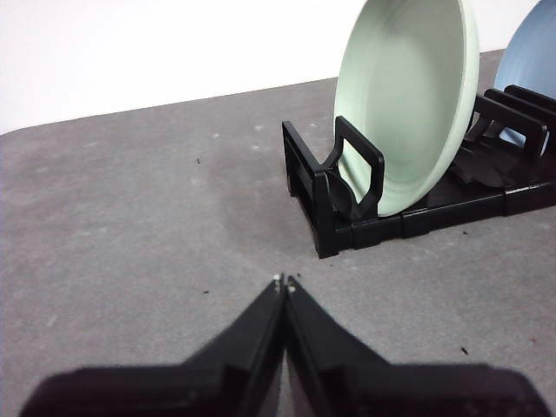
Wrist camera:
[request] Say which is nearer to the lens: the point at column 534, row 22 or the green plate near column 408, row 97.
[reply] Pretty sure it's the green plate near column 408, row 97.
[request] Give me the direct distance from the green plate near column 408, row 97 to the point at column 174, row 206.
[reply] 25.5 centimeters
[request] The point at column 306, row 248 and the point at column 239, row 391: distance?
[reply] Somewhere around 27.7 centimeters.
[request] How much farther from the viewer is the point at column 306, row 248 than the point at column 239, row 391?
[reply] 27.5 centimeters, approximately.
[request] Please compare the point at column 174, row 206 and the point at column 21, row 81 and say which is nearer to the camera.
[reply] It looks like the point at column 174, row 206 is nearer.
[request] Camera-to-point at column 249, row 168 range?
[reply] Depth: 48.2 centimeters.
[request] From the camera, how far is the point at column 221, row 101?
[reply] The camera is 72.1 centimeters from the point at column 221, row 101.
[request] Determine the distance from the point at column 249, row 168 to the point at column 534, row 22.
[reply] Roughly 35.1 centimeters in a straight line.
